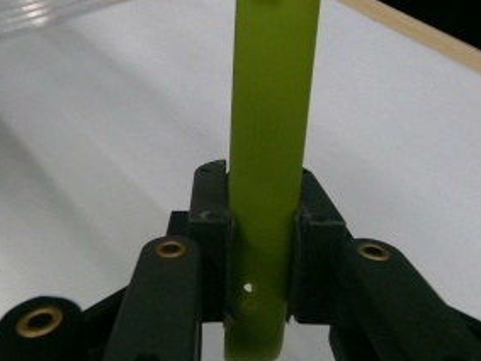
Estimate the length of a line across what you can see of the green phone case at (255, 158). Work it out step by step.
Physical size: about 1.5 cm
Edge pixels: (229, 156), (302, 162)
Apparent size = sqrt((302 - 229)^2 + (162 - 156)^2) = 73 px
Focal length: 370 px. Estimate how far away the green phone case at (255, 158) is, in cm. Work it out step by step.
Depth = focal length * physical size / apparent size = 370 * 1.5 / 73 = 7.6 cm
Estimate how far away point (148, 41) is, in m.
0.28
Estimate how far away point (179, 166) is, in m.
0.21
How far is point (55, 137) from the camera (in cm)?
21.1
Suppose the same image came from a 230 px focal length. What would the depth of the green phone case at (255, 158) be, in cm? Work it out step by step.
Depth = focal length * physical size / apparent size = 230 * 1.5 / 73 = 4.7 cm
